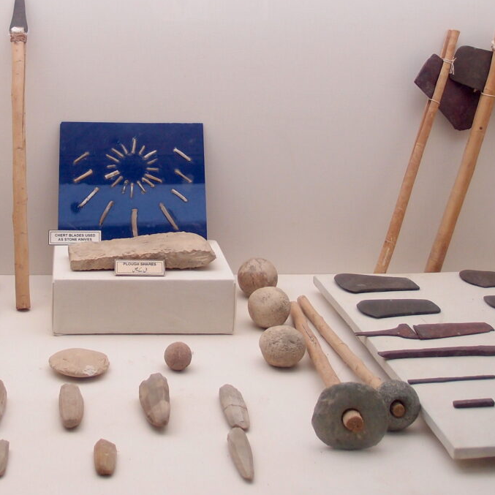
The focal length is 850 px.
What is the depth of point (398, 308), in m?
1.33
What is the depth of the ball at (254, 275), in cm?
151.8
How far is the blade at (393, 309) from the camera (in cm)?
133.2
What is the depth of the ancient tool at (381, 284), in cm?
154.0
